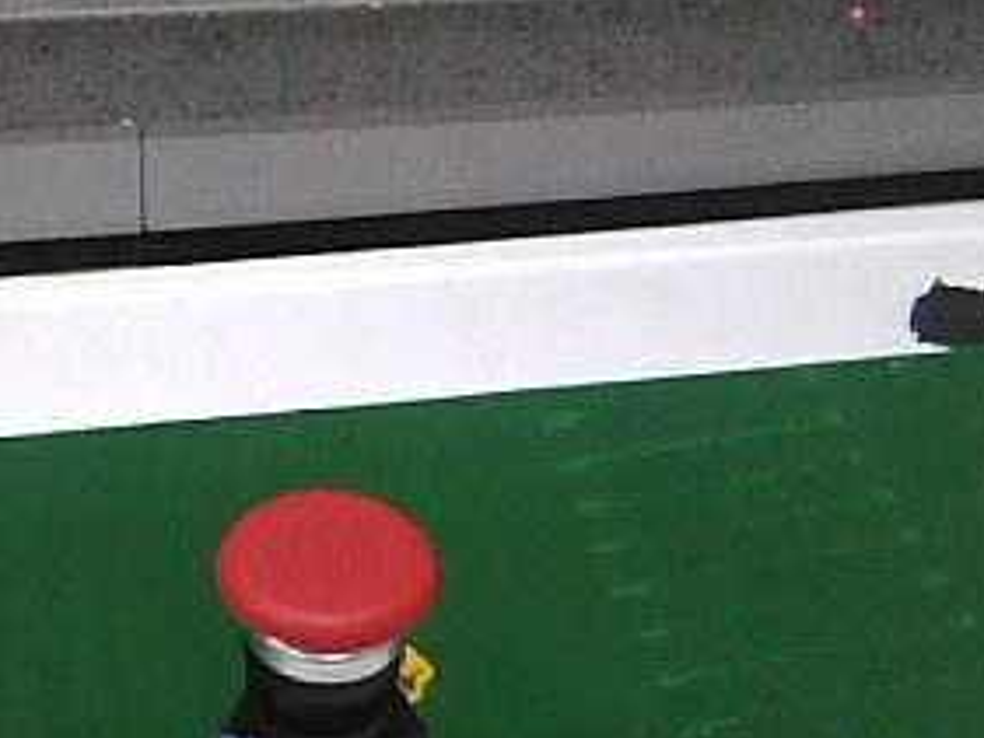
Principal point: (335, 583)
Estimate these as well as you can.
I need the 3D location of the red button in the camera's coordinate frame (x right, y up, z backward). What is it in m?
[-0.001, 0.002, -0.291]
